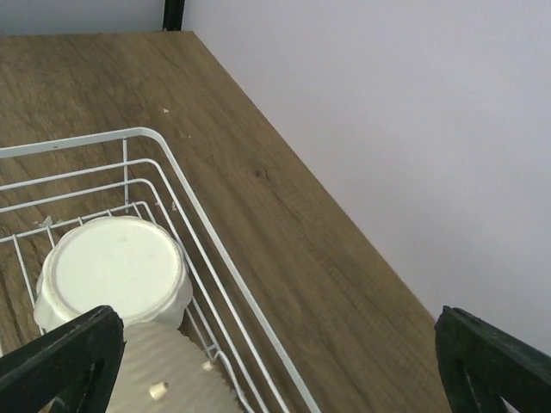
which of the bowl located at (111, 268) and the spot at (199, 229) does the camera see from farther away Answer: The spot at (199, 229) lies farther out.
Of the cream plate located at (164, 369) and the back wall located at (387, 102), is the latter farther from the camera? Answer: Yes
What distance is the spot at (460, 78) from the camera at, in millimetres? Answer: About 350 mm from the camera.
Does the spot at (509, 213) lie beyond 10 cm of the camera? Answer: Yes
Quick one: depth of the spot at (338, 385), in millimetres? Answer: It's about 372 mm away.
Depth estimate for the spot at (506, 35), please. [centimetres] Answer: Approximately 30.9 cm.
